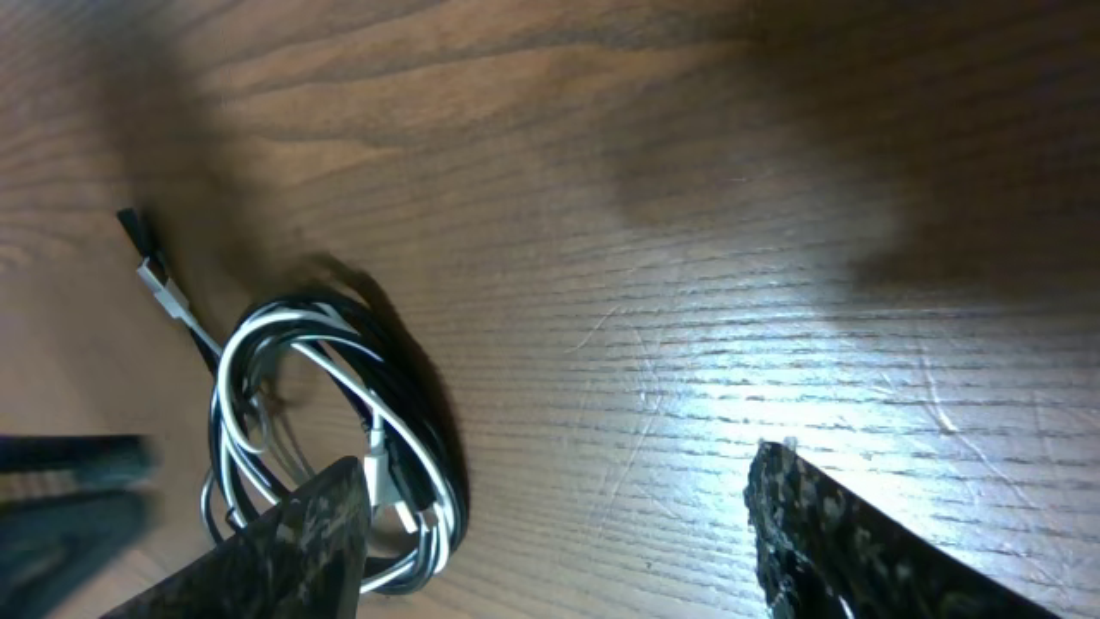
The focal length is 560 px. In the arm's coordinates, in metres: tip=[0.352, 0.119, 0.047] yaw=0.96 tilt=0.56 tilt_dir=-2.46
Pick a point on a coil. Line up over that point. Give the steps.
Coil: at (327, 429)
Going straight down, the gripper lands at: (664, 387)
Error right in the image ~ -0.145 m
Error up in the image ~ -0.055 m
Image right, in the arm's axes = (cos(yaw), sin(yaw)) = (cos(0.96), sin(0.96)) = (0.574, 0.819)
Image up, in the arm's axes = (-sin(yaw), cos(yaw)) = (-0.819, 0.574)
Move = error right * image right + error up * image up = -0.145 * (0.574, 0.819) + (-0.055) * (-0.819, 0.574) = (-0.038, -0.150) m
New position = tip + move = (0.352, 0.119) + (-0.038, -0.150) = (0.314, -0.031) m
Distance to move = sqrt((-0.038)**2 + (-0.150)**2) = 0.155 m
Lined up before moving (within 0.02 m)? 0.155 >= 0.02, so no
